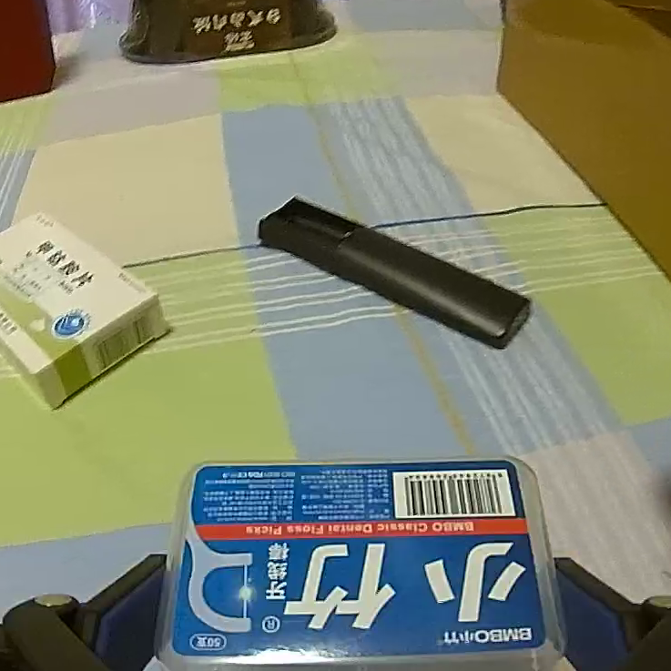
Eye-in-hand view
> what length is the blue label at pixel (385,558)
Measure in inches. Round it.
3 in
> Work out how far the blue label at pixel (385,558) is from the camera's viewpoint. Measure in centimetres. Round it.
13 cm
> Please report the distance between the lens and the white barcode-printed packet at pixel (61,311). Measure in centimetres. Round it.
29 cm
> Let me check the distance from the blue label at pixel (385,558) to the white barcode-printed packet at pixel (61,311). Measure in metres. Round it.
0.23 m
